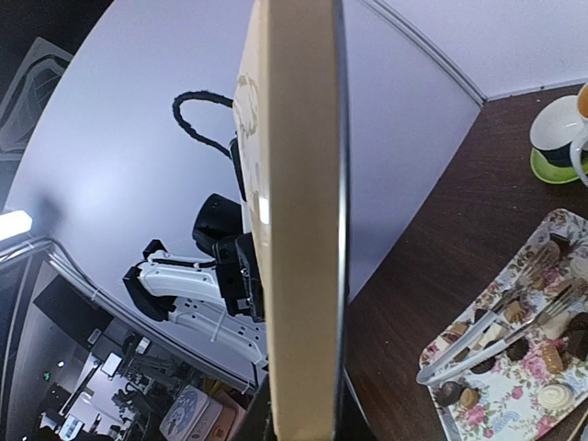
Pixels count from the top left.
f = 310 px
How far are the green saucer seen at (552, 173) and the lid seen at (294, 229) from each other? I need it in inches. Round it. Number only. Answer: 19
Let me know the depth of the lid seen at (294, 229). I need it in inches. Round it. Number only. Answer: 2
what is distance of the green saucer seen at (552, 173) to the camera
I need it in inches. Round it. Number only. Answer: 14
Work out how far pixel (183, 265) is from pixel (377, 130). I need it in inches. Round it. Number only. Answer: 21
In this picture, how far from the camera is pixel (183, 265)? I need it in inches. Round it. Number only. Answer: 17
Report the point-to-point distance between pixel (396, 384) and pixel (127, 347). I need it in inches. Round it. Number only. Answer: 32
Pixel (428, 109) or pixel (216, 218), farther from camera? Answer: pixel (428, 109)
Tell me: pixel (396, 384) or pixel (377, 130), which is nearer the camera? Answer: pixel (396, 384)
